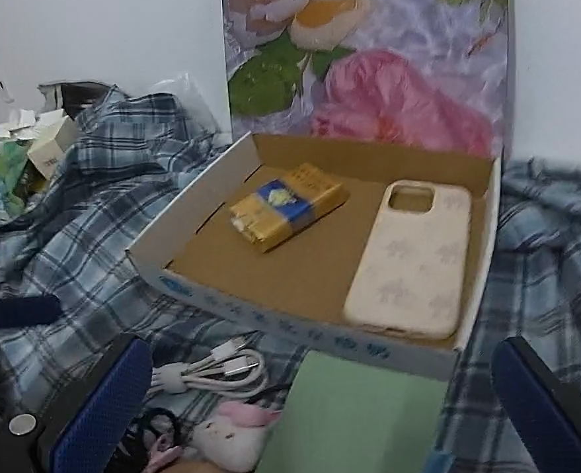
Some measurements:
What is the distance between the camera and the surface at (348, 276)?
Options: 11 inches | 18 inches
11 inches
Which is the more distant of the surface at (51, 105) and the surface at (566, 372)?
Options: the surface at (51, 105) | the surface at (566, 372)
the surface at (51, 105)
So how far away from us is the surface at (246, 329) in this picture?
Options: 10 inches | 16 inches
10 inches
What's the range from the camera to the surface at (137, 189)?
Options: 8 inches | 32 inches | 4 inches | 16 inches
16 inches
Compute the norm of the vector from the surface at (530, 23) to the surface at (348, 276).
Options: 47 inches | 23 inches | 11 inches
11 inches
